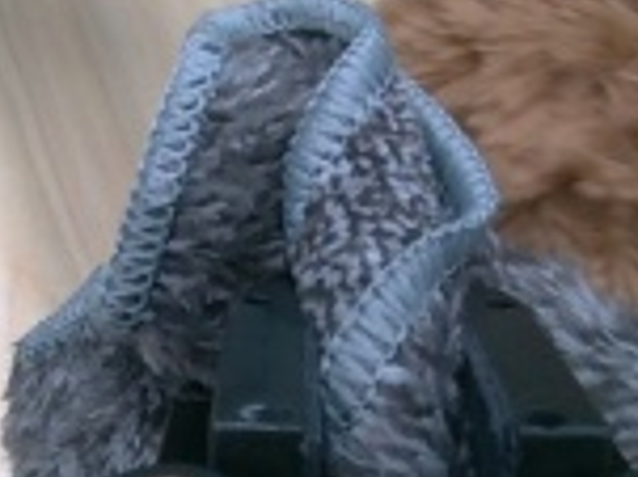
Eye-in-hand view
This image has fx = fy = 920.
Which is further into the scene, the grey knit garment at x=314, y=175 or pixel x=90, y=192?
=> pixel x=90, y=192
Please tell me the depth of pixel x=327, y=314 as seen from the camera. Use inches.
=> 3.6 in
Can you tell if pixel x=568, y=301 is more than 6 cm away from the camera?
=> yes
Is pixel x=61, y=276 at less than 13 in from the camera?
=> yes
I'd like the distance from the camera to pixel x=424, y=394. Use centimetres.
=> 8.8 cm
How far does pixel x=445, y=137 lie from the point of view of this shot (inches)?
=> 4.6 in
